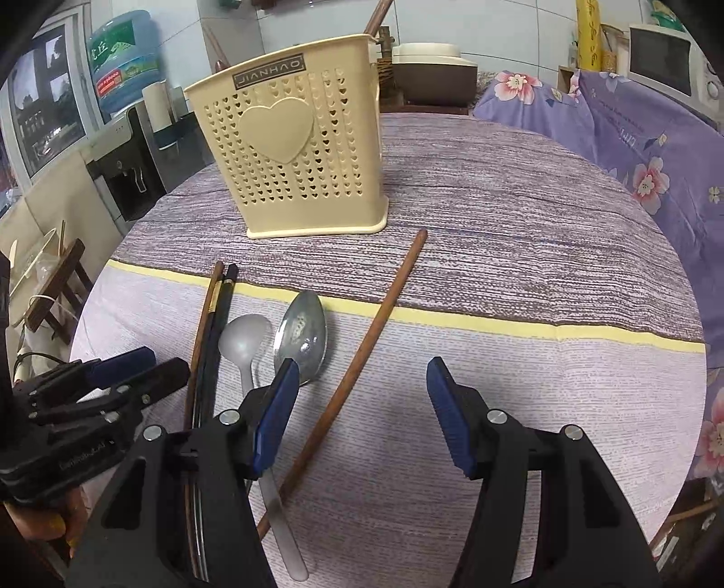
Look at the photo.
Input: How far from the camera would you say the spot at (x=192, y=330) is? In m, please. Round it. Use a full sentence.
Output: The distance between the lens and the spot at (x=192, y=330) is 0.18 m.
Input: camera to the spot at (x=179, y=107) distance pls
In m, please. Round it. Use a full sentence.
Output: In camera coordinates, the spot at (x=179, y=107) has a depth of 0.68 m.
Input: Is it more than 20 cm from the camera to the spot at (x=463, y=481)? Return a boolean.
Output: False
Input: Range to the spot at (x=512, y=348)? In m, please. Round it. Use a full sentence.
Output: The range from the camera to the spot at (x=512, y=348) is 0.14 m.
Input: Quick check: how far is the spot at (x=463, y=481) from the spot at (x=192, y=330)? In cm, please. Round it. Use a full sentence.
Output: The spot at (x=463, y=481) and the spot at (x=192, y=330) are 20 cm apart.
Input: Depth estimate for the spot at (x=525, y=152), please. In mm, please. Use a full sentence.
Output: The spot at (x=525, y=152) lies at roughly 326 mm from the camera.
